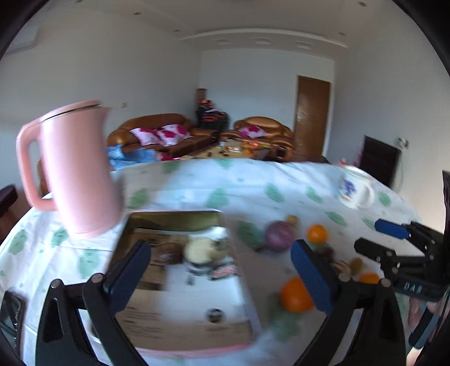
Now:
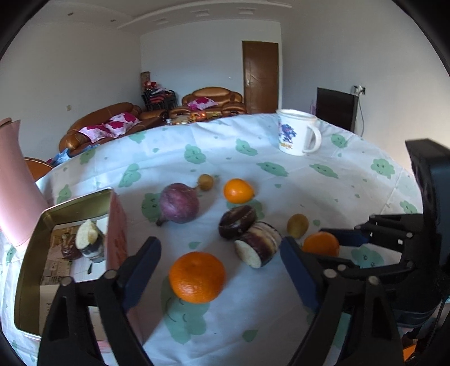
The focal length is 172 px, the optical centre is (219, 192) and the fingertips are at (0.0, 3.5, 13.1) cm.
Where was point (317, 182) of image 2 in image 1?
[367, 234]
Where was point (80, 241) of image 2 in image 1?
[194, 256]
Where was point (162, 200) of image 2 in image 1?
[269, 233]
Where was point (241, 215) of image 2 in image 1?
[328, 255]
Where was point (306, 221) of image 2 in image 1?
[361, 263]
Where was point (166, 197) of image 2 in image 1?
[273, 231]
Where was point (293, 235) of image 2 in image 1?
[353, 272]
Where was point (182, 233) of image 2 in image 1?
[276, 260]
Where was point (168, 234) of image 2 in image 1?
[266, 260]
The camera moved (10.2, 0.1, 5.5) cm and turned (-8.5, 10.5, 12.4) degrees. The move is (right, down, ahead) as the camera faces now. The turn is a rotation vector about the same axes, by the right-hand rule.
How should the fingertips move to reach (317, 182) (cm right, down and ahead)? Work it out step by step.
In image 1: (367, 234)
Lens distortion: too large to triangulate
Depth by eye ≈ 27.4 cm
Right of the camera ≈ 17.6 cm
Down from the camera ≈ -1.9 cm
Offset = (right, down, depth) - fingertips = (17.6, -1.9, 27.4) - (0.0, 3.5, 13.1) = (17.6, -5.4, 14.3) cm
Between the fingers? no
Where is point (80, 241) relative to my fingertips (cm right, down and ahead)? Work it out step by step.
In image 1: (194, 256)
Lens distortion: too large to triangulate
Depth by eye ≈ 13.5 cm
Right of the camera ≈ -15.1 cm
Down from the camera ≈ 5.3 cm
Offset = (right, down, depth) - fingertips = (-15.1, 5.3, 13.5) - (0.0, 3.5, 13.1) = (-15.1, 1.8, 0.4) cm
Between the fingers? no
